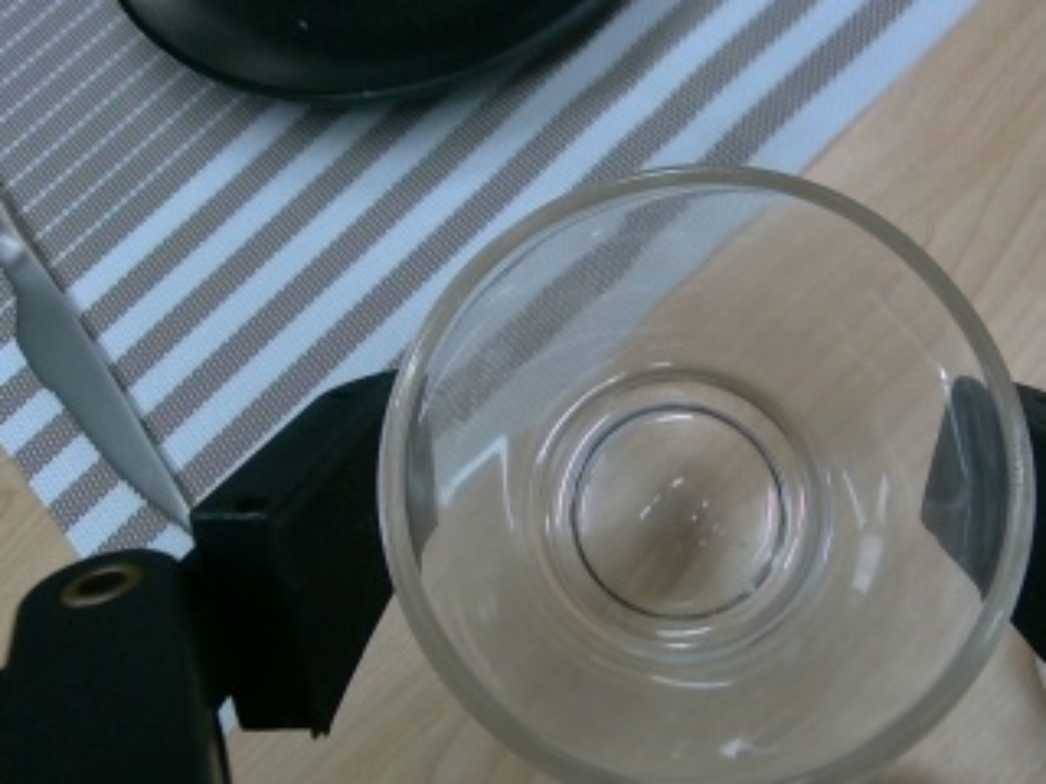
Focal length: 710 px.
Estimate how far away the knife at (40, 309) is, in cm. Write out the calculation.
True size: about 1.8 cm
Opposite edges: (17, 323), (65, 295)
Size in the image = sqrt((65 - 17)^2 + (323 - 295)^2) = 56 px
Depth = focal length * true size / size in the image = 710 * 1.8 / 56 = 22.8 cm
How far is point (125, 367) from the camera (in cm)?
22.6
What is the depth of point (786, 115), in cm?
21.8
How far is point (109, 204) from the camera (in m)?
0.240
